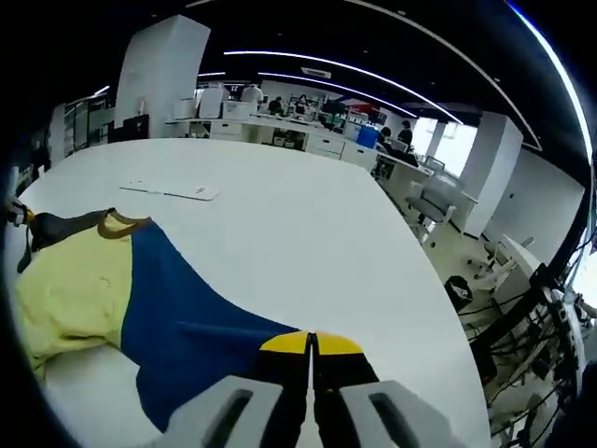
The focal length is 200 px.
Q: Which lies at the greater depth: the spot at column 380, row 205 or the blue sleeve near column 177, row 308?
A: the spot at column 380, row 205
Q: Compute the depth of the spot at column 470, row 189 in camera coordinates. [millimetres]
A: 2816 mm
Q: i need the depth for the spot at column 335, row 311
[millimetres]
A: 208 mm
Q: From the viewpoint of this shot, is the spot at column 214, row 353 under 70 mm away?
A: no
Q: The spot at column 270, row 352 vs the spot at column 456, row 242, which is nearer the lens?
A: the spot at column 270, row 352
Q: Quick check: how far is the blue sleeve near column 177, row 308 from the spot at column 185, row 94? [millimetres]
A: 3384 mm
Q: Are the camera and the spot at column 185, row 94 separated by more than 950 mm?
A: yes
